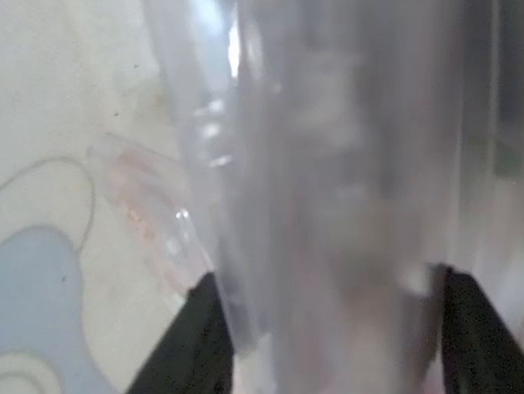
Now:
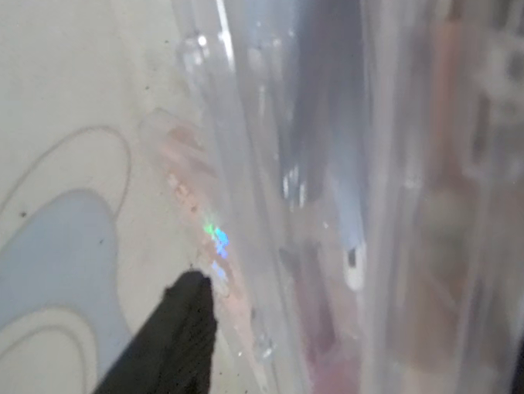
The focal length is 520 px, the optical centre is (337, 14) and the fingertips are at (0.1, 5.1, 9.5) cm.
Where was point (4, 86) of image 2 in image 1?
out of view
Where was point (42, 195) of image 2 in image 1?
out of view
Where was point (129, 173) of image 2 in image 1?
[93, 205]
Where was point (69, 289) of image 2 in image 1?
[28, 332]
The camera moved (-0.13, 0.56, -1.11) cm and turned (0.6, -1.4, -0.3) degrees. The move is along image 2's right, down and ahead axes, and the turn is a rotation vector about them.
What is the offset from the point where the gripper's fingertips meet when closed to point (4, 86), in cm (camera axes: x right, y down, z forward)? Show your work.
Match in image 1: out of view, so can't triangulate
Depth ≈ 12.0 cm
Right of the camera = (x − centre x) × depth ÷ focal length = (4 − 337) × 12.0 ÷ 520 = -7.7 cm
Down from the camera = (y − centre y) × depth ÷ focal length = (86 − 14) × 12.0 ÷ 520 = 1.7 cm
Offset = (right, down, depth) − fingertips = (-7.7, 1.7, 12.0) − (0.1, 5.1, 9.5) = (-7.8, -3.4, 2.5) cm
Between the fingers? no
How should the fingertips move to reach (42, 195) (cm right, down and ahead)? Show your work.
Match in image 1: out of view, so can't triangulate
Depth ≈ 13.0 cm
Right of the camera ≈ -7.4 cm
Down from the camera ≈ 4.2 cm
Offset = (right, down, depth) − fingertips = (-7.4, 4.2, 13.0) − (0.1, 5.1, 9.5) = (-7.5, -0.9, 3.5) cm
Between the fingers? no
